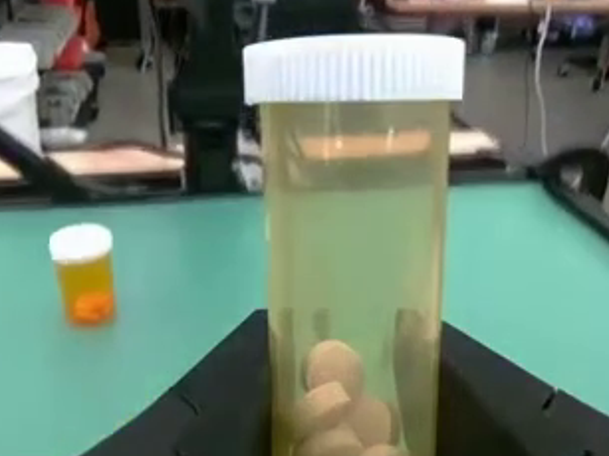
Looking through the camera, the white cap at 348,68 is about 68 mm away.
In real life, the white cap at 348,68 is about 25 mm long.
